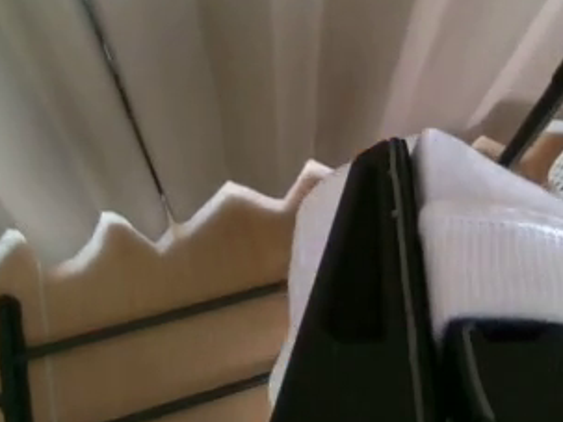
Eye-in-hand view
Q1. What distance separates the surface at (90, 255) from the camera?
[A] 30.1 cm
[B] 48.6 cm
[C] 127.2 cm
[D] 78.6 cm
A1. C

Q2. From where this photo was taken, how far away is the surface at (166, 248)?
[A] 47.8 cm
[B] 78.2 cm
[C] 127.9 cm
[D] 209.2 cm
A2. C

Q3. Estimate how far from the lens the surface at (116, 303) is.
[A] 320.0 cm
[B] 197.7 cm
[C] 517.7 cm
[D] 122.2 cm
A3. D

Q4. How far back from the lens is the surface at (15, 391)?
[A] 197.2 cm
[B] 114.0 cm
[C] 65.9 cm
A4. B

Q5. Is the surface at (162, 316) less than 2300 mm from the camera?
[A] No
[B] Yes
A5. B

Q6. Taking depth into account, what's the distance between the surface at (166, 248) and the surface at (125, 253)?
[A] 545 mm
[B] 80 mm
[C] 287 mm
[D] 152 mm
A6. B

